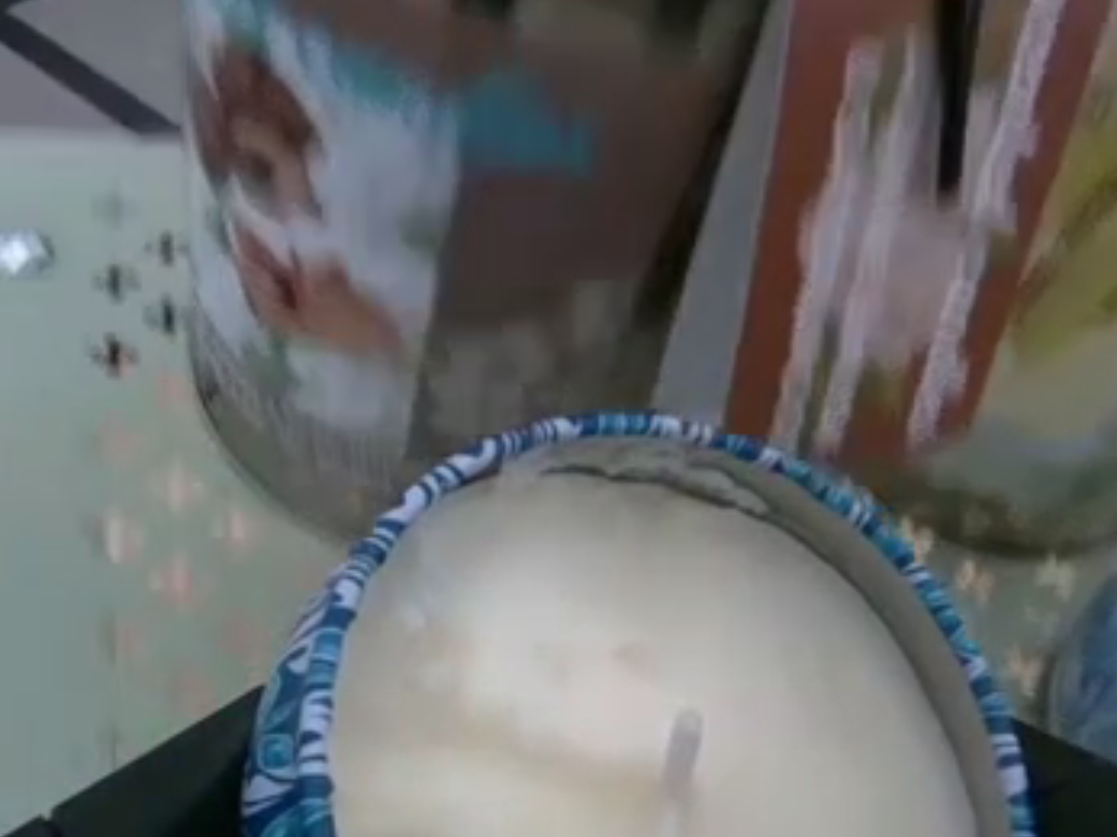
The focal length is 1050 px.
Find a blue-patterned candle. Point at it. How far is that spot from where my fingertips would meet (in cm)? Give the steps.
Where the fingertips would meet: pixel (606, 744), depth ≈ 11.0 cm
Blue-patterned candle: pixel (642, 771), depth ≈ 9.2 cm
Forward = object depth - fingertip depth = 9.2 - 11.0 = -1.8 cm
Right of the fingertips ≈ 0.2 cm
Down from the fingertips ≈ -0.1 cm
Distance = √(forward² + right² + down²) = √((-1.8)² + 0.2² + (-0.1)²) = 1.8 cm
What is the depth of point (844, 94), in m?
0.090
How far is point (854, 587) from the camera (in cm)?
10.1
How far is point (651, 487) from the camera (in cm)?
10.2
